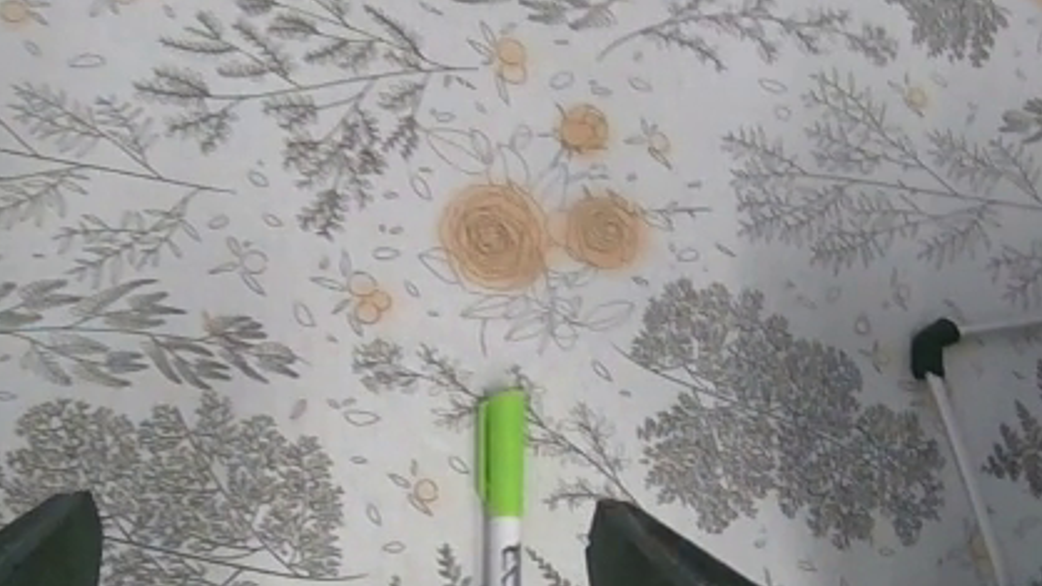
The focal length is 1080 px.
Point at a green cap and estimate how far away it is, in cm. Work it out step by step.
Location: (502, 412)
Edges: (501, 392), (501, 514)
Size in the image = 514 - 392 = 122 px
Actual size: about 4.0 cm
Distance from the camera = focal length * actual size / size in the image = 1080 * 4.0 / 122 = 35.4 cm
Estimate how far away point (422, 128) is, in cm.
37.8
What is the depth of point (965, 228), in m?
0.416
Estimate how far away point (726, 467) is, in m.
0.376
